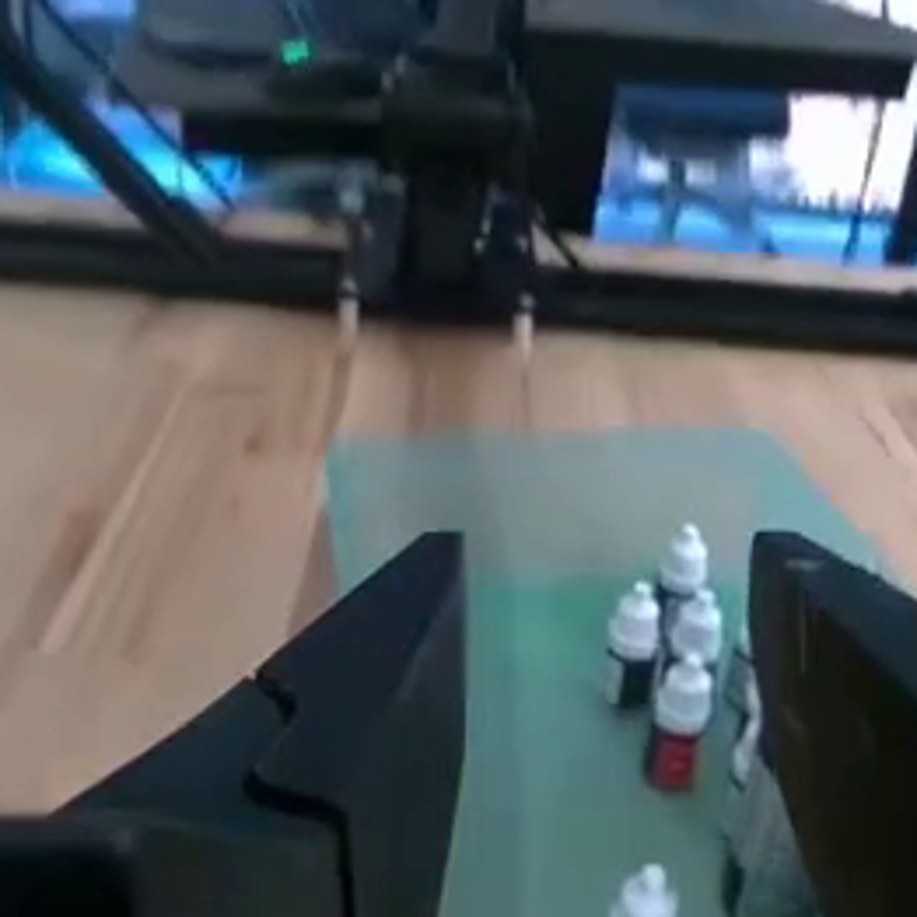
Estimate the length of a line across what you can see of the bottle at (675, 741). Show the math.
Real span ≈ 4.7 cm
Opposite edges: (666, 790), (693, 656)
Apparent span = sqrt((693 - 666)^2 + (790 - 656)^2) = 137 px
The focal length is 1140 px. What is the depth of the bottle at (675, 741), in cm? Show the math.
Distance = focal length * real span / apparent span = 1140 * 4.7 / 137 = 39.1 cm
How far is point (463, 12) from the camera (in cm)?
67.0
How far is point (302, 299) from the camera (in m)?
0.707
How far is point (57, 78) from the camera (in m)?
0.648
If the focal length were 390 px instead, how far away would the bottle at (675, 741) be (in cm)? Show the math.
Distance = focal length * real span / apparent span = 390 * 4.7 / 137 = 13.4 cm
